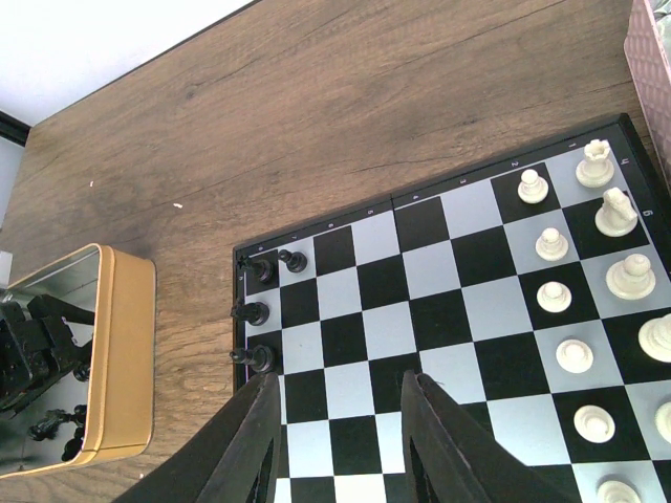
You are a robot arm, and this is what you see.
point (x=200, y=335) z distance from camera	349 mm.
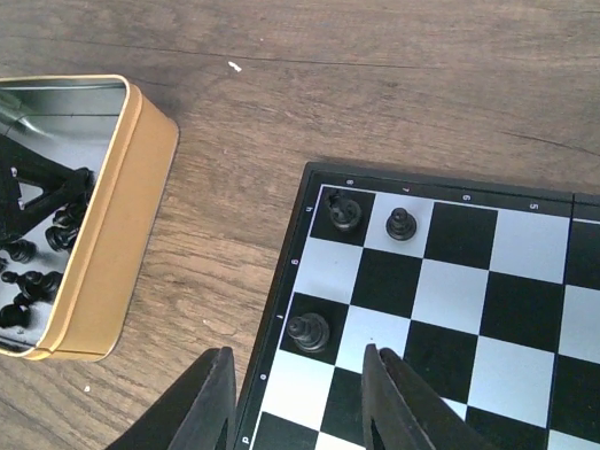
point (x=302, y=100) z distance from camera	305 mm.
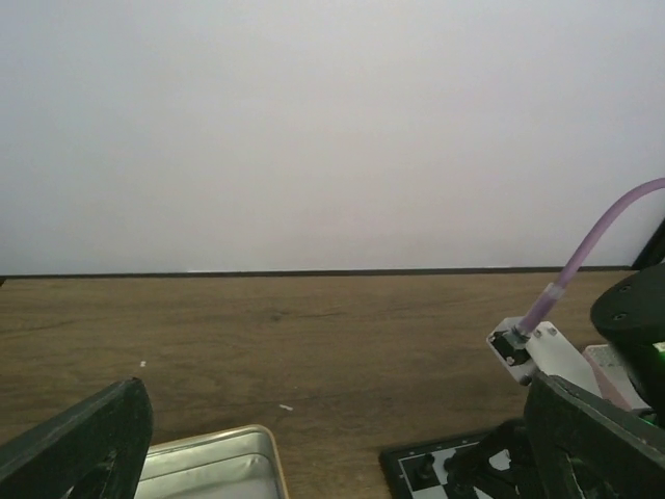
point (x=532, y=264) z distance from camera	795 mm.
